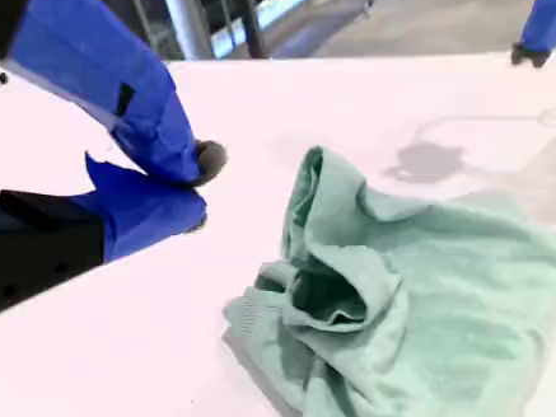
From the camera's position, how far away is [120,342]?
36.4 centimetres

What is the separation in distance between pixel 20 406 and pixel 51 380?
0.084 feet

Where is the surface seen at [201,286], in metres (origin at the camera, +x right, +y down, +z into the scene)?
(-0.061, 0.063, 0.395)

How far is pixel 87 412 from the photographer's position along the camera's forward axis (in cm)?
32.1

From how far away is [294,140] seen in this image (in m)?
0.567

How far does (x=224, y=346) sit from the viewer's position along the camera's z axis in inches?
13.55

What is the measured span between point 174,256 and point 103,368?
116 mm

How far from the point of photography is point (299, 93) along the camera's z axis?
66.0cm

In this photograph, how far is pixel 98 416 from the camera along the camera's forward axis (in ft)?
1.038

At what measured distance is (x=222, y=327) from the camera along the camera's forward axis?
35.8 cm

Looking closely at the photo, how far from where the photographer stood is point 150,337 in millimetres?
362

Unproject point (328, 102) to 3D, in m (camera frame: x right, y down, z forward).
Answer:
(0.061, -0.130, 0.624)

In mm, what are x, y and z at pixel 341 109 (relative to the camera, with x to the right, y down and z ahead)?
(74, -116, 603)

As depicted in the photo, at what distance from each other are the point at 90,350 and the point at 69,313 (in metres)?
0.052

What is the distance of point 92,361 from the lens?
355 millimetres
